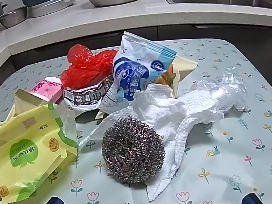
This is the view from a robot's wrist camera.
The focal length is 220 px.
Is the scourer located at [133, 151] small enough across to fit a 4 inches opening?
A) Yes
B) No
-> A
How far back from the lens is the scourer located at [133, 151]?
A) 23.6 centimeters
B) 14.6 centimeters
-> A
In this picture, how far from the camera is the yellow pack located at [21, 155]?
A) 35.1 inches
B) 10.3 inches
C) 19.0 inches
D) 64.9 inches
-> B
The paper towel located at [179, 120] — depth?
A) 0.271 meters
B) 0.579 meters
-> A
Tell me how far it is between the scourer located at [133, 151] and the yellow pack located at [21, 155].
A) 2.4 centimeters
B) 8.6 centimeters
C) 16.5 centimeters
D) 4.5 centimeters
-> C
